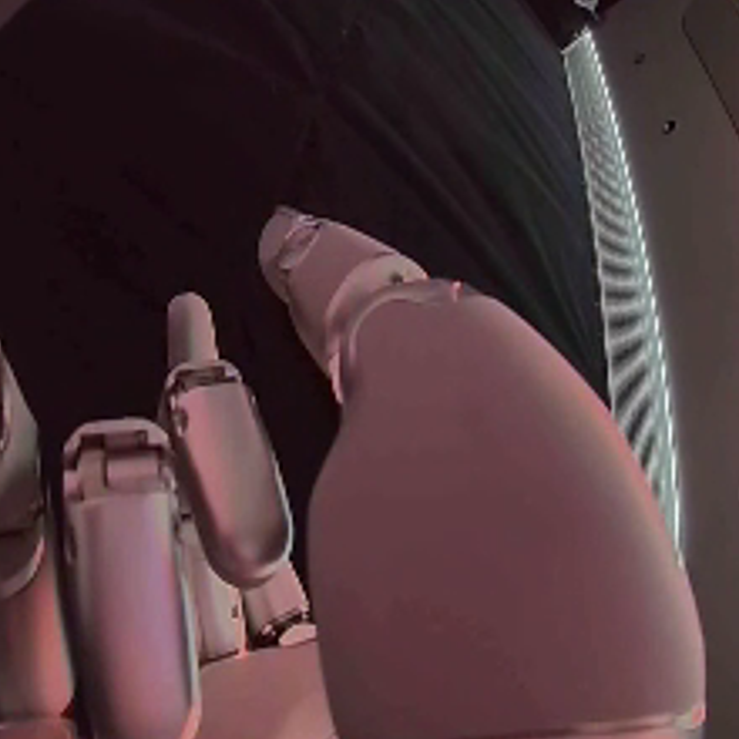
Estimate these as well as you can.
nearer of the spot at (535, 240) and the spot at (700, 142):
the spot at (535, 240)
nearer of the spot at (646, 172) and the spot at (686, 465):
the spot at (686, 465)
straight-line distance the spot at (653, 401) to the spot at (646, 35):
1.92 m
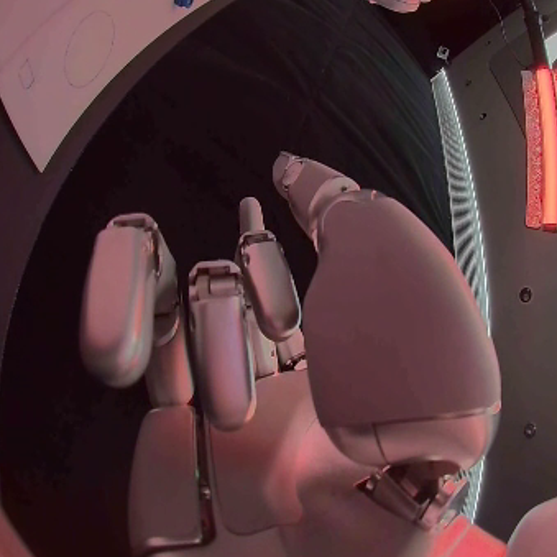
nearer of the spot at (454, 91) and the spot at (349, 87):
the spot at (349, 87)
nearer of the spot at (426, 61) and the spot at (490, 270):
the spot at (490, 270)
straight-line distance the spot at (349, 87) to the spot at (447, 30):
2.40 m
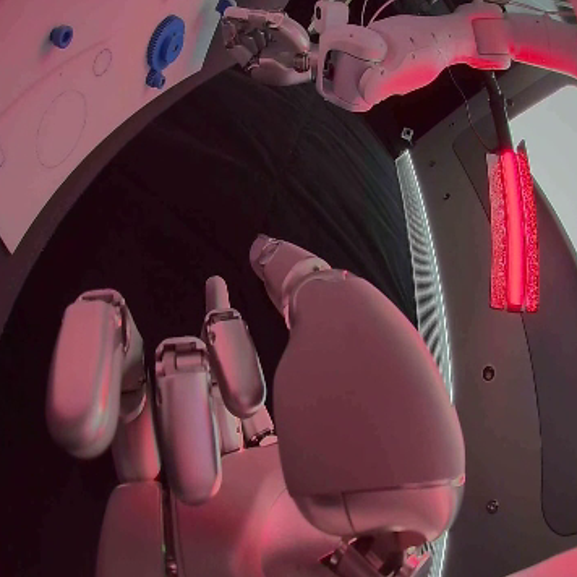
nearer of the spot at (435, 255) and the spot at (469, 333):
the spot at (469, 333)
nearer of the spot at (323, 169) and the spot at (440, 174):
the spot at (323, 169)
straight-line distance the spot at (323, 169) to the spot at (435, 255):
1.26 m
